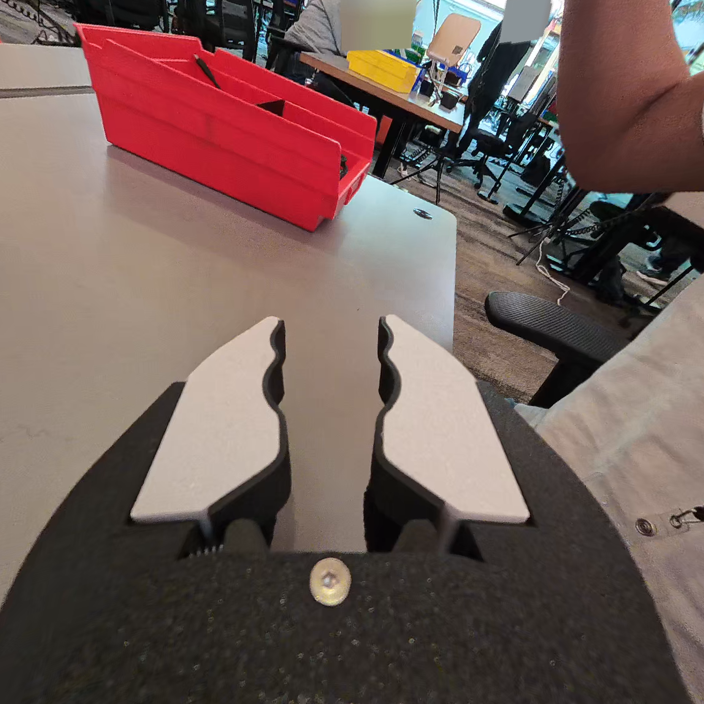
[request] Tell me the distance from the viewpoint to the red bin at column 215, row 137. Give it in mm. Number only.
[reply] 344
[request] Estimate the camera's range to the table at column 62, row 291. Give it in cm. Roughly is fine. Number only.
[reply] 22
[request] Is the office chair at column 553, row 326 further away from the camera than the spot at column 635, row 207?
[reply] No
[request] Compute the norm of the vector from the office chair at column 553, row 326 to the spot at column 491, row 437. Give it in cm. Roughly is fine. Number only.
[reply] 42
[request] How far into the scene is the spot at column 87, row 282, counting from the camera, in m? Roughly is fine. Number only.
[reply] 0.24
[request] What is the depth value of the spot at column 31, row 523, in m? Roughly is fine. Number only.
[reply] 0.14
